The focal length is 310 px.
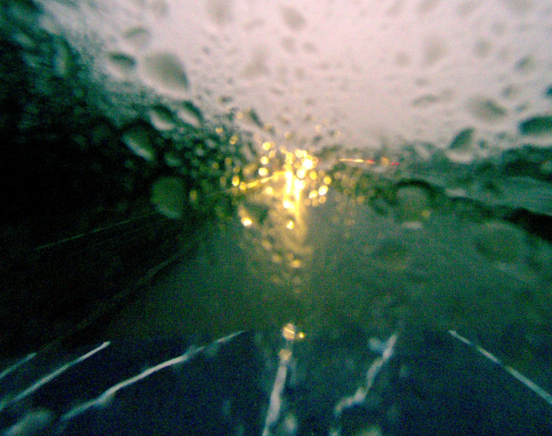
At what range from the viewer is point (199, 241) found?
26.0 ft

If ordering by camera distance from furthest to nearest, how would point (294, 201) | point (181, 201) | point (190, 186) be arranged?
point (190, 186) → point (181, 201) → point (294, 201)

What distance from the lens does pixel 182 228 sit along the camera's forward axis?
8.95 m

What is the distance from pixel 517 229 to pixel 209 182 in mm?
25202

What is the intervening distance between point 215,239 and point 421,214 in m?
7.76

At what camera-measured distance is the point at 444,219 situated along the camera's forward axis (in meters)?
10.4

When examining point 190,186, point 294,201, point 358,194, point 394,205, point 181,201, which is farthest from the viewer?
point 190,186

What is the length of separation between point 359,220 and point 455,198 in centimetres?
510

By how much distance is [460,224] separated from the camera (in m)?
9.47

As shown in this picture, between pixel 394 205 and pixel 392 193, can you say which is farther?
pixel 392 193

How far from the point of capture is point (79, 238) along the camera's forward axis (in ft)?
29.2

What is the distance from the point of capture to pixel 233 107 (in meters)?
58.8

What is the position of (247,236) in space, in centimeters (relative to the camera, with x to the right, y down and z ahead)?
(-72, 45, 822)

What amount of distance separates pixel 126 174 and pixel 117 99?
588 centimetres

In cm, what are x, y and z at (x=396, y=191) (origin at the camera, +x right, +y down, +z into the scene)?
(810, -179, 2058)

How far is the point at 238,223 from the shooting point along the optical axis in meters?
10.2

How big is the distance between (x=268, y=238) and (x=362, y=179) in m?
31.2

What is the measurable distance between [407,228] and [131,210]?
11.5 metres

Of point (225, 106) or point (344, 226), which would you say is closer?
point (344, 226)

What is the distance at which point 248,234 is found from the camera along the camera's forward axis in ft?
27.6

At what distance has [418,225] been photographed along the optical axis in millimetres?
9754

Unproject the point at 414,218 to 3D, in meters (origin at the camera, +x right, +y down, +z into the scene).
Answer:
(4.84, -0.01, 10.83)

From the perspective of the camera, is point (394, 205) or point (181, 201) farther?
point (181, 201)
